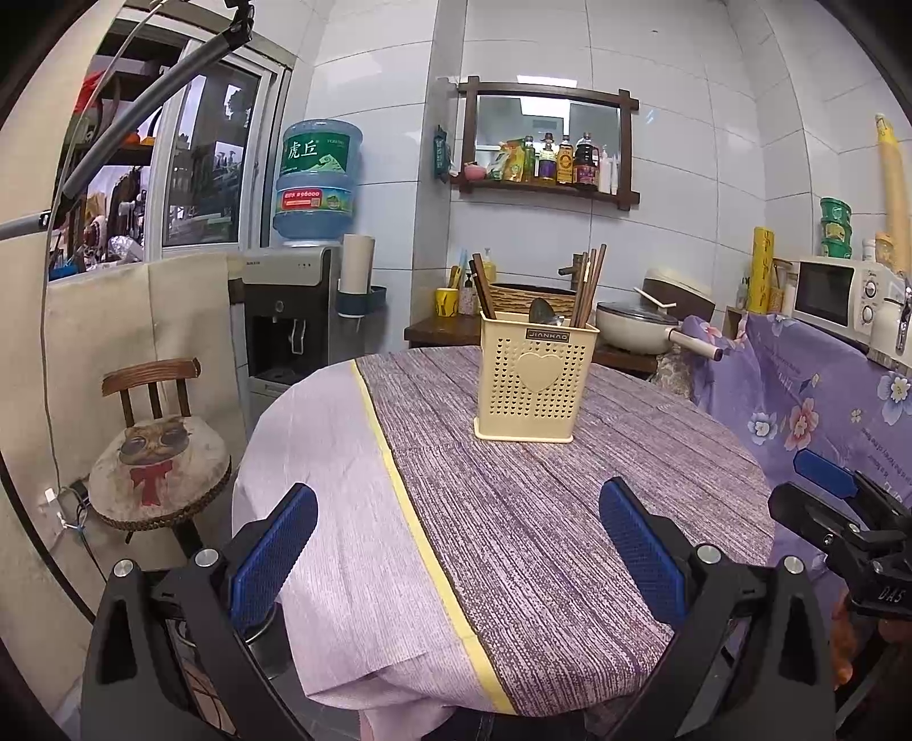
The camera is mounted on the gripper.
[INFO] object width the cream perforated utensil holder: 13.3 cm
